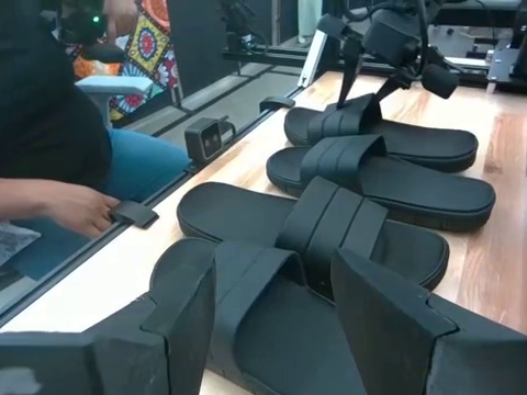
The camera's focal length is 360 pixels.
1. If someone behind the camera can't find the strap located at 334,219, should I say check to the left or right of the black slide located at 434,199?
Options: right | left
left
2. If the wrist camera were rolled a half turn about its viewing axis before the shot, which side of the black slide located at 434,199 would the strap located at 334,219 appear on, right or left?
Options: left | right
right
